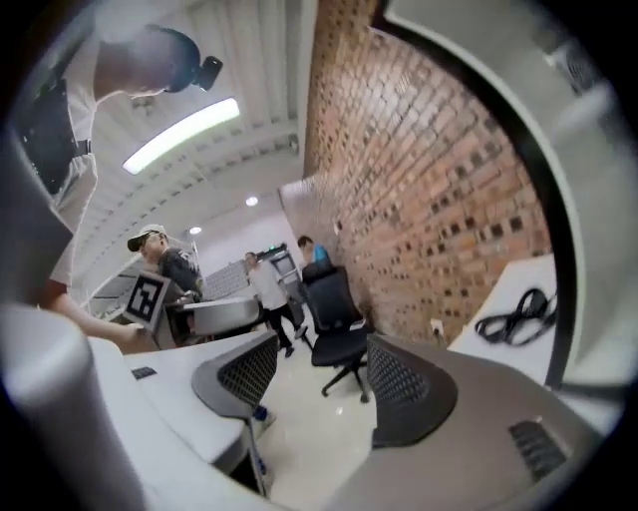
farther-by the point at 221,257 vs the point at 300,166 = 3.39m.
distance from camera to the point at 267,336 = 0.10m.
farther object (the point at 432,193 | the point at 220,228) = The point at 220,228.
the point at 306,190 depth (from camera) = 2.37m.
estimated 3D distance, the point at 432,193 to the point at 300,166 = 2.04m.
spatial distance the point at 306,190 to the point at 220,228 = 4.92m.
